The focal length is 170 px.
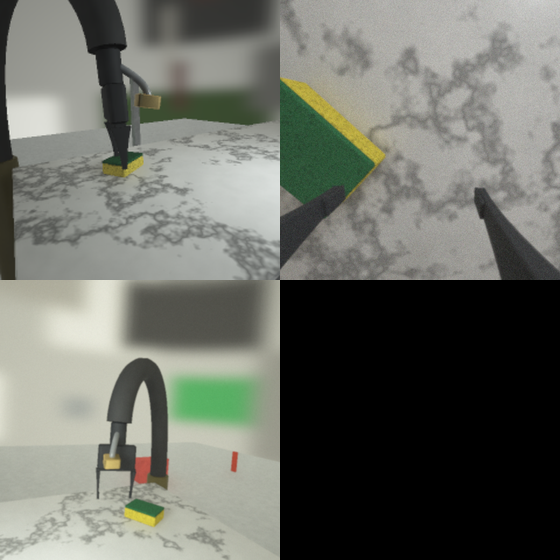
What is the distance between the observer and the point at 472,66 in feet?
0.44

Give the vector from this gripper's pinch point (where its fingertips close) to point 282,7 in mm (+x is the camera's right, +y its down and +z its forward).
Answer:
(-100, -137, 38)

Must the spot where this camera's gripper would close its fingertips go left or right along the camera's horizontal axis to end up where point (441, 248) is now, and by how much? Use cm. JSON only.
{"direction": "right", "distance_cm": 2.8}

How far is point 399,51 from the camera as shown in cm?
14.0

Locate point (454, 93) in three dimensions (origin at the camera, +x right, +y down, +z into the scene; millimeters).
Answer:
(29, -39, 140)

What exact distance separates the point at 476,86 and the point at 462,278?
0.611 feet

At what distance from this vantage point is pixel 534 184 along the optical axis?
0.14 m

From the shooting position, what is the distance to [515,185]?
0.479 ft

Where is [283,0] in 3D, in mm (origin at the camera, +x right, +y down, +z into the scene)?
(-105, -109, 145)

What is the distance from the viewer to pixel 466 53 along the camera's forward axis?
0.13 meters

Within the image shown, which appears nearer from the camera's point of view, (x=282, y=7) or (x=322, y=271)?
(x=282, y=7)

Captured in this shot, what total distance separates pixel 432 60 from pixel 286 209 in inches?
7.55

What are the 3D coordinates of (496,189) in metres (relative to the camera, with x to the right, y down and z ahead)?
(0.070, 0.045, 0.149)

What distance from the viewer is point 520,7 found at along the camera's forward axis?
0.12 meters

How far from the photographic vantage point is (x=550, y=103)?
0.431ft

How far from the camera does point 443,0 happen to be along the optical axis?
130mm

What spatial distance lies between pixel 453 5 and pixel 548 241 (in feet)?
0.74

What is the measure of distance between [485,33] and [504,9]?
0.02 meters

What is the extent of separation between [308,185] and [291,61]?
102 millimetres

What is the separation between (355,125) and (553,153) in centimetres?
17.5

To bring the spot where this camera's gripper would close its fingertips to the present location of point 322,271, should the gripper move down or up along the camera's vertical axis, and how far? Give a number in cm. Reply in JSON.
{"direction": "down", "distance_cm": 9.9}

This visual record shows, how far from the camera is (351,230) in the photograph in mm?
172
